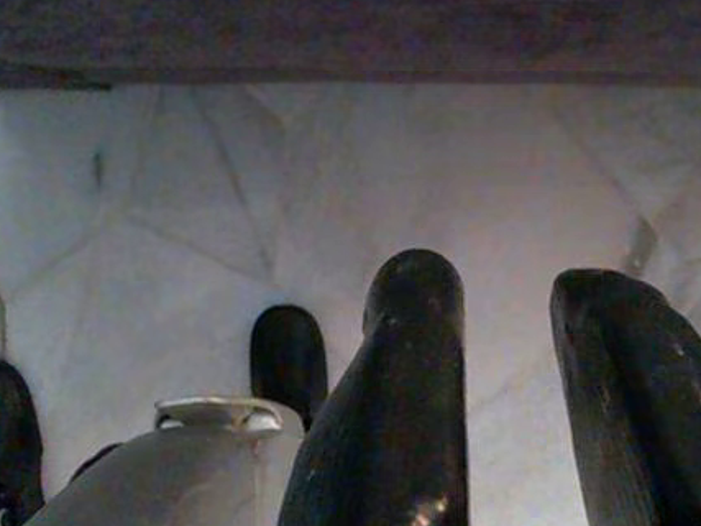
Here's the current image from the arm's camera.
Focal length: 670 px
1. Could you estimate how much farther the marble floor at column 381, row 191 is from the camera than the surface at column 107, row 27?
A) 15.8cm
B) 33.9cm
B
2. Distance of the surface at column 296, row 523 from the lens?
A) 20.2cm
B) 11.1cm
C) 3.3cm
D) 6.1cm
D
3. Of the surface at column 183, row 493 and the surface at column 345, row 380, which sits deeper in the scene?
A) the surface at column 345, row 380
B) the surface at column 183, row 493
B
4. Please report the distance between the lens and the surface at column 145, row 360.
A) 65.9cm
B) 34.8cm
A
5. How far off is the surface at column 343, row 0 from whoever took this picture?
A) 29.7cm
B) 64.0cm
A
6. Tell me how far into the scene the surface at column 119, row 2 sits, measured from the camera.
A) 28.8cm
B) 14.3cm
A
7. Can you estimate how far the surface at column 119, row 2 is from the marble floor at column 381, row 191?
A) 77.1cm
B) 38.3cm
B
